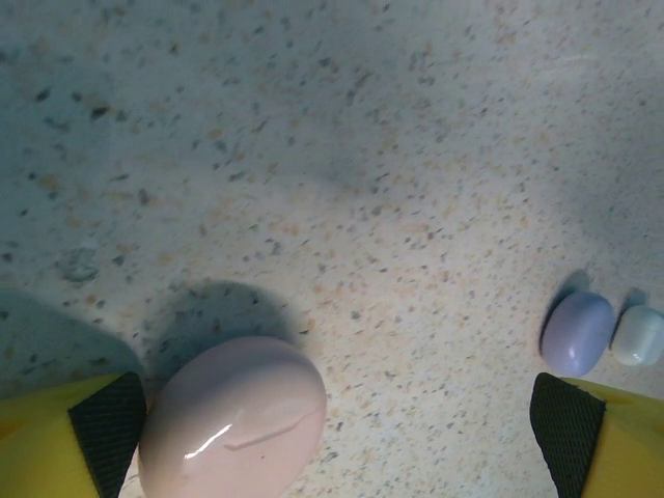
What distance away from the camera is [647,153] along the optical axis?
0.816 ft

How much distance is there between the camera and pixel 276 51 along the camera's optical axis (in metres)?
0.098

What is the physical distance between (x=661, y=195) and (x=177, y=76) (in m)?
0.330

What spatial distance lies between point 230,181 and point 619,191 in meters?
0.241

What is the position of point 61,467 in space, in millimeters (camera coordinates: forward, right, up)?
(70, -47, -38)

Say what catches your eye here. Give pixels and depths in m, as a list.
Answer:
- purple case [577,332]: 0.206 m
- pink case [233,420]: 0.089 m
- smaller white case [638,335]: 0.277 m

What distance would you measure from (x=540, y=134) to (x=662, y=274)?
0.248 m

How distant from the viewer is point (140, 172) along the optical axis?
0.087 meters

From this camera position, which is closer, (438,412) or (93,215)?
(93,215)

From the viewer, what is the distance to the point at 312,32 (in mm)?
102

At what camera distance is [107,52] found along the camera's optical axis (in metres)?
0.079

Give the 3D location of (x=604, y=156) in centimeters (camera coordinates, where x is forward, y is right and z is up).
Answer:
(21.5, 14.6, 5.0)

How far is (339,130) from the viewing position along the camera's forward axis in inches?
4.49

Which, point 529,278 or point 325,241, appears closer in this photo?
point 325,241

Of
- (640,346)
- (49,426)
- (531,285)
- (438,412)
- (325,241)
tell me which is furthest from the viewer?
(640,346)

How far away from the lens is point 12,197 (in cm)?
7.5

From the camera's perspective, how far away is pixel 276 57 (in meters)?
0.098

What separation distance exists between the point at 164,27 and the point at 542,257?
190mm
